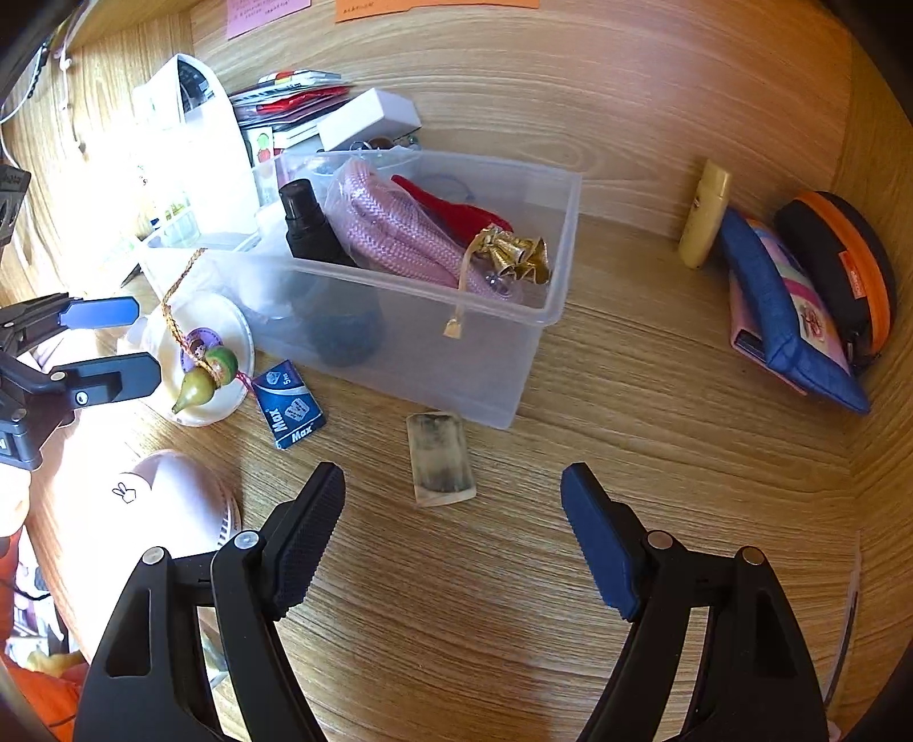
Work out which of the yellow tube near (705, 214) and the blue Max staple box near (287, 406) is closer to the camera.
The blue Max staple box.

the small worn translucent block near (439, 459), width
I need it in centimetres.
2.4 cm.

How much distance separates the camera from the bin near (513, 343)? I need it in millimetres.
113 mm.

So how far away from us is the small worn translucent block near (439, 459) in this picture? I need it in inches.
5.5 in.

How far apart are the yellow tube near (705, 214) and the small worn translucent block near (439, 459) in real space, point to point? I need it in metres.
0.285 m.

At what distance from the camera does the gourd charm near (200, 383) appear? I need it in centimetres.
13.1 cm.

